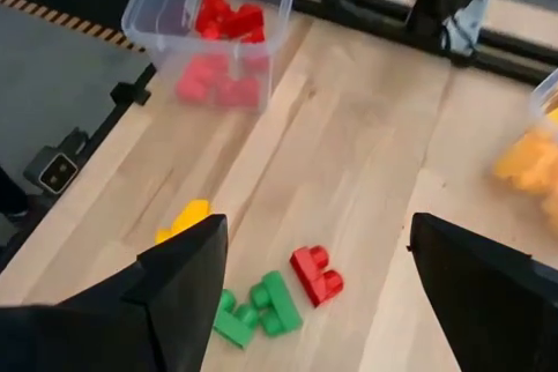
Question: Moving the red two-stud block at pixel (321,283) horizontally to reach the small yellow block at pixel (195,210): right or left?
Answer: left

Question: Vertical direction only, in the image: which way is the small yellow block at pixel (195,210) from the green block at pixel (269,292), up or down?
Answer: up

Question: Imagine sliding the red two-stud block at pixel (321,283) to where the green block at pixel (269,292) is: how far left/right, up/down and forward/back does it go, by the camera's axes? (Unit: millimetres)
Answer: 57mm left / 7mm down / 10mm back

